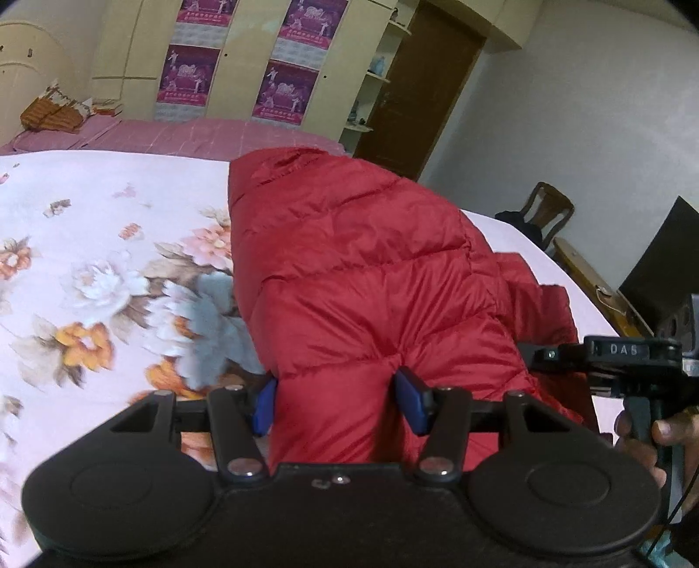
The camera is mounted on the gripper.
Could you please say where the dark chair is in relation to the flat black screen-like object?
The dark chair is to the left of the black screen-like object, further back in the room.
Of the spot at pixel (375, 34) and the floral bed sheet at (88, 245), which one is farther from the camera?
the spot at pixel (375, 34)
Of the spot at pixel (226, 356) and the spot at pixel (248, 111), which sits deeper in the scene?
the spot at pixel (248, 111)
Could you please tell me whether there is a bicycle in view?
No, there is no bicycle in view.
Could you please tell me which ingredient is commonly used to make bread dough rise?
Yeast
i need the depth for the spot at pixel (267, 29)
5.4 ft
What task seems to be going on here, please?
Handling or folding a red padded garment
